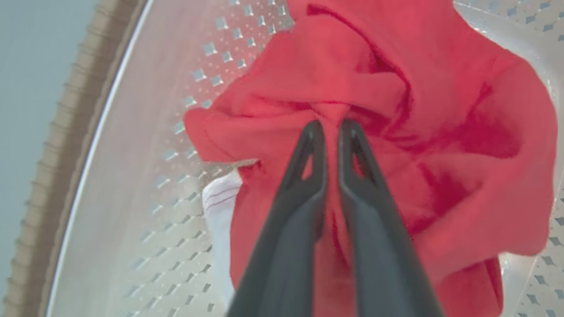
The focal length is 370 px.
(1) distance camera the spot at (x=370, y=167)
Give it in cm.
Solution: That's 8.2cm.
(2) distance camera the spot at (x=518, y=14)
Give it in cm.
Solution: That's 17.5cm.
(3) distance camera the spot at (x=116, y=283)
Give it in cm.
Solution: That's 19.2cm.
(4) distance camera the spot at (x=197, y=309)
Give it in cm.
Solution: That's 22.8cm.
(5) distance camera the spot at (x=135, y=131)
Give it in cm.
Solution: That's 16.7cm.
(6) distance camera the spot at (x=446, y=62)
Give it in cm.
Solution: That's 11.7cm.
